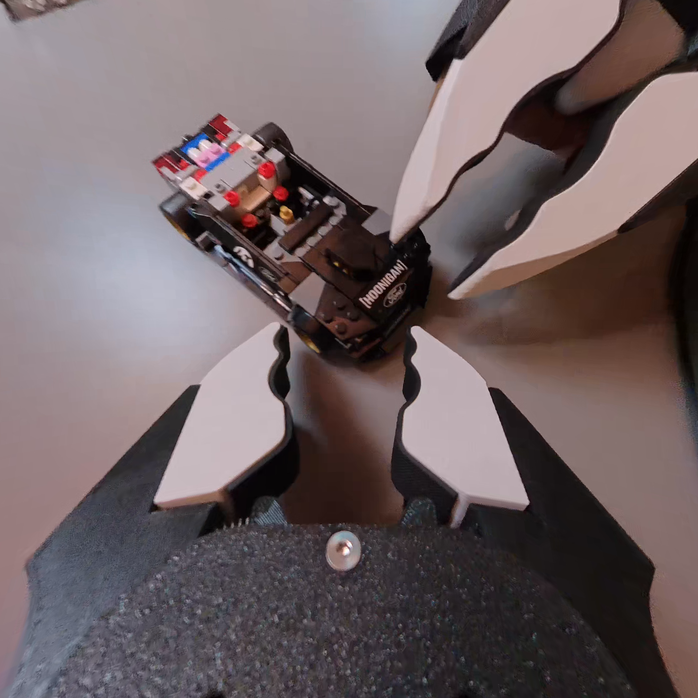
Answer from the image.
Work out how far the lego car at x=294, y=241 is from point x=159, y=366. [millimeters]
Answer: That's roughly 94 millimeters.
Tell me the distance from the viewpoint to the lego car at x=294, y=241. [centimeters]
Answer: Looks like 13.7 centimeters.
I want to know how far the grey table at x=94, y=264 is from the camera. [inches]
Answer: Estimated at 6.4 inches.
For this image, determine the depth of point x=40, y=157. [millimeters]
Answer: Estimated at 180 millimeters.
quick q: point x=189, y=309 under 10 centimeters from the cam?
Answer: Nope.
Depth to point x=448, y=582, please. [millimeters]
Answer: I'd say 45 millimeters.
